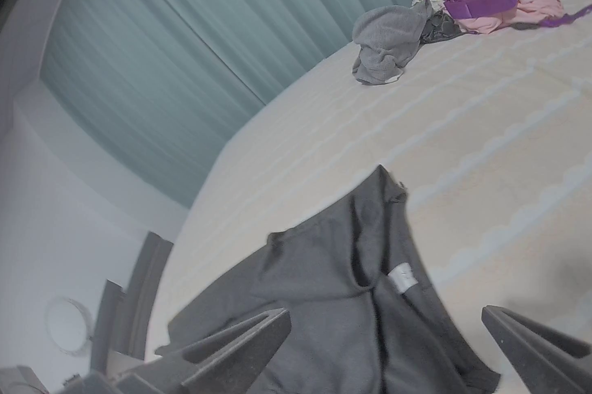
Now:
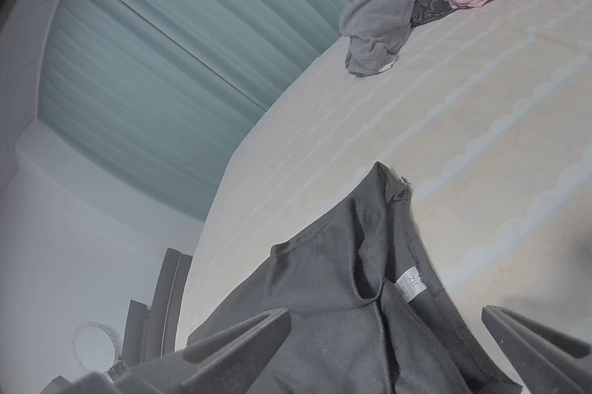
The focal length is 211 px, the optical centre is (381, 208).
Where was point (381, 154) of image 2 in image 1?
[382, 159]
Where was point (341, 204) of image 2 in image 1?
[341, 200]
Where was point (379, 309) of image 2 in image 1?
[373, 299]
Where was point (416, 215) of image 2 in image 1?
[411, 217]
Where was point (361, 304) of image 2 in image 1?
[356, 293]
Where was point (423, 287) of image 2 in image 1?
[414, 281]
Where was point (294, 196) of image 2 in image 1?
[291, 191]
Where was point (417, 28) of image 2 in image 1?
[425, 45]
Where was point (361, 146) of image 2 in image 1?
[362, 150]
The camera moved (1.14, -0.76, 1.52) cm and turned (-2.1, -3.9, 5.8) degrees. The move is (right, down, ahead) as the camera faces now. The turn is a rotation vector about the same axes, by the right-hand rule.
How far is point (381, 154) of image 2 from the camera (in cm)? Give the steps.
In image 1: (382, 159)
Lens distortion: small
Without the rotation = (382, 159) rotated by (2.1, 3.9, -5.8) degrees = (391, 150)
Disparity in x = 391 − 381 = 10 px
Pixels from centre = 391 − 381 = 10 px
Depth = (focal length × move right − pixels from centre × move ahead) ÷ disparity = (211 × 1.14 − 10 × 1.52) ÷ 10 = (240.54 − 15.2) ÷ 10 = 225.34 ÷ 10 = 22.5 cm
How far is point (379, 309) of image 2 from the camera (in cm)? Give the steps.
In image 1: (373, 299)
Lens distortion: too large to triangulate
Depth by eye ≈ 14.1 cm
